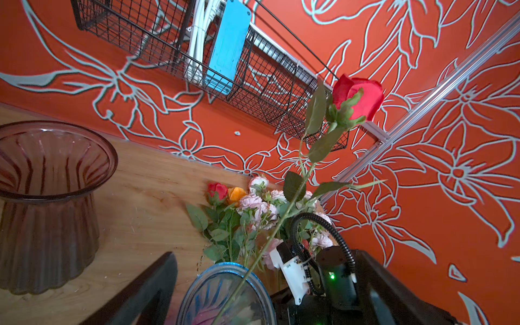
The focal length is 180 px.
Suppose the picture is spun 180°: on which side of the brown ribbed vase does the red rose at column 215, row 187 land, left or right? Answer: left
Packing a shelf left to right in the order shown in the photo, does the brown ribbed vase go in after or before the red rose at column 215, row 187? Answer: before
